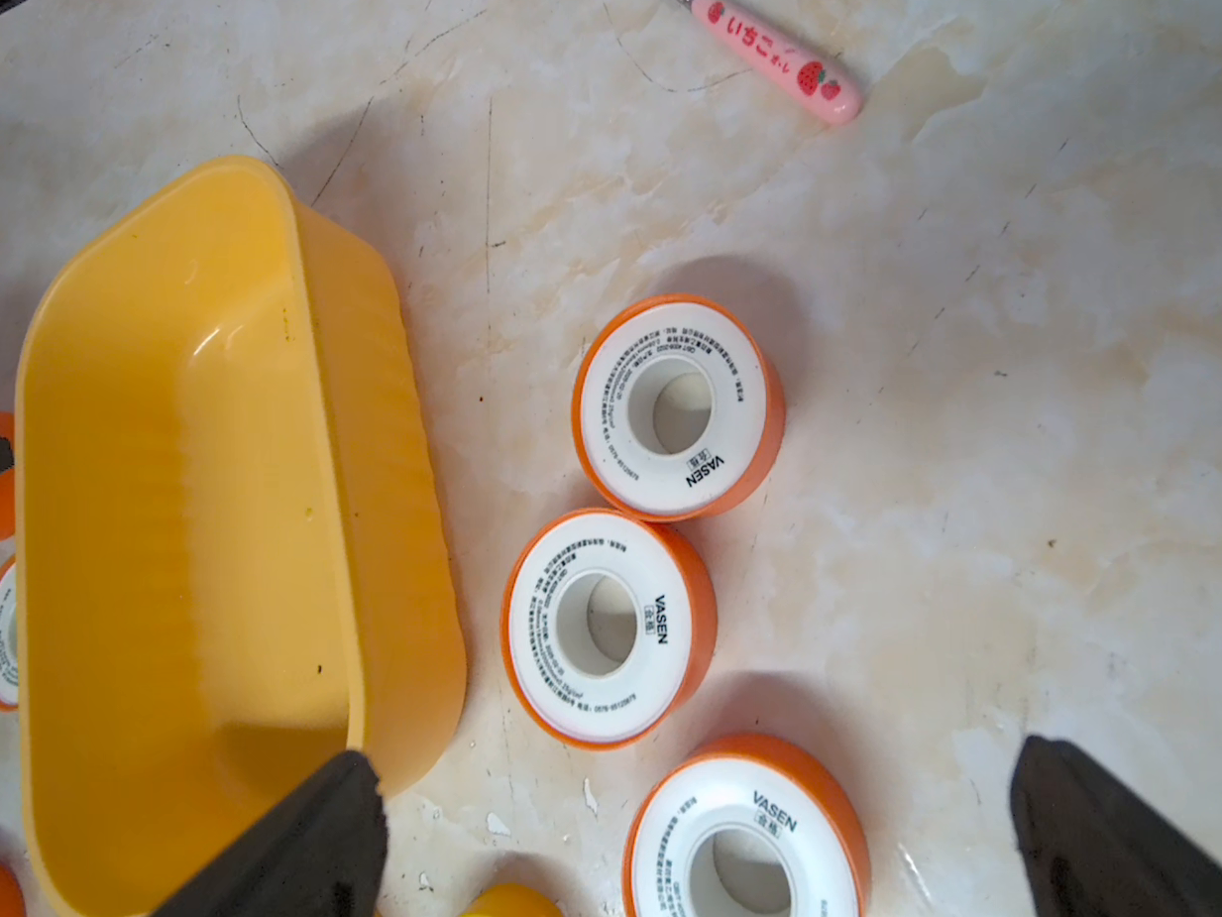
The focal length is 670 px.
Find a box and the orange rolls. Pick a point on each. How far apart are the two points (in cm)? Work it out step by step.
Box: pixel (184, 501), depth ~ 32.7 cm
Orange rolls: pixel (744, 882), depth ~ 21.1 cm
Gap in the image plane ~ 28.5 cm
Depth gap = 32.7 - 21.1 = 11.6 cm
Straight-line distance = sqrt(gap in the image plane**2 + depth gap**2) = sqrt(28.5**2 + 11.6**2) = 30.8 cm
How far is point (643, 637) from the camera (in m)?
0.21
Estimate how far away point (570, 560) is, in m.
0.23
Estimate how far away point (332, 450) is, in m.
0.22
